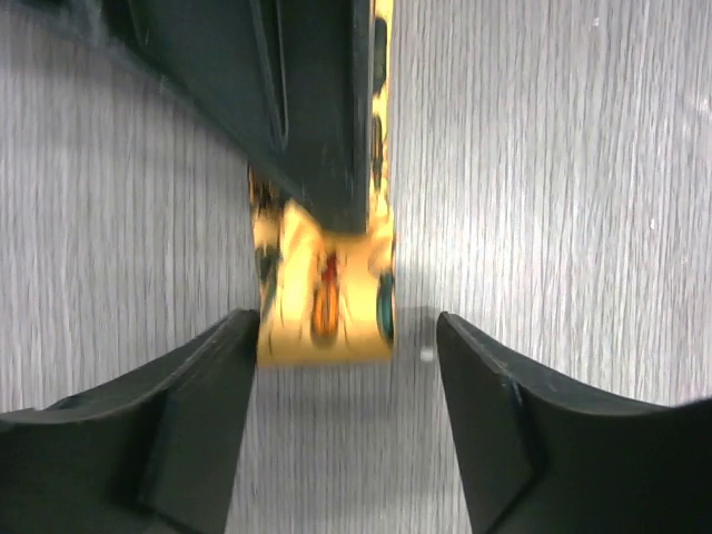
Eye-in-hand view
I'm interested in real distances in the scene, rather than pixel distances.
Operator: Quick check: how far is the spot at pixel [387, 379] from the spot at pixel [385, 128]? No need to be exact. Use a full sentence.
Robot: distance from the spot at pixel [387, 379] to the spot at pixel [385, 128] is roughly 9 centimetres
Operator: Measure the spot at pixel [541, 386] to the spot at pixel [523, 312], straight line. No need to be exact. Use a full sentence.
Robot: The real-world distance between the spot at pixel [541, 386] and the spot at pixel [523, 312] is approximately 8 centimetres.
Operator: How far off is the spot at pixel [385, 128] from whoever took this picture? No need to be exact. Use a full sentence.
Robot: Seen from the camera, the spot at pixel [385, 128] lies at a depth of 15 centimetres.
